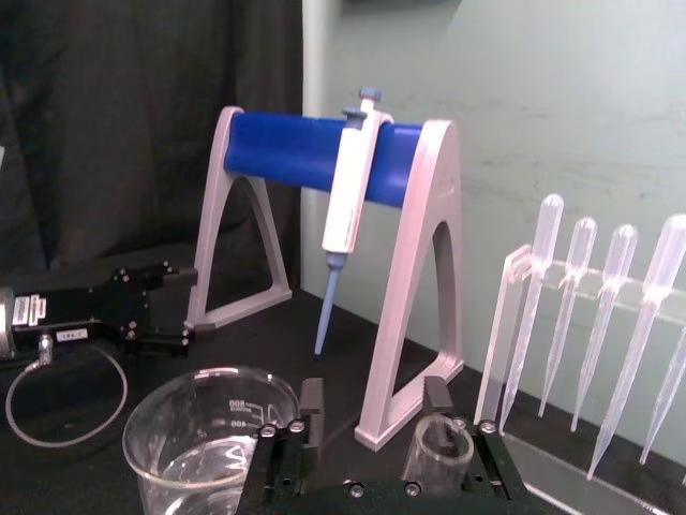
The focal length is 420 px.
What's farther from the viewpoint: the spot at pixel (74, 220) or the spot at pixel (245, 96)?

The spot at pixel (245, 96)

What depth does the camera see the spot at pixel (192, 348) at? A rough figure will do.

Approximately 521 mm

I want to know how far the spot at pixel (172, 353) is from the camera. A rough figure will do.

Approximately 364 mm

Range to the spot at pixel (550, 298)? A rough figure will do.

Approximately 719 mm

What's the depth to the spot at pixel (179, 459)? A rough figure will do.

Approximately 271 mm

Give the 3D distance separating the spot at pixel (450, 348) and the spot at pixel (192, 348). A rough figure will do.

Approximately 311 mm

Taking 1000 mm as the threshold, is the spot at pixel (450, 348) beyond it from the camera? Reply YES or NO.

NO

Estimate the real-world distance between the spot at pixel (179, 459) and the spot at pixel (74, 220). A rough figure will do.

Approximately 612 mm

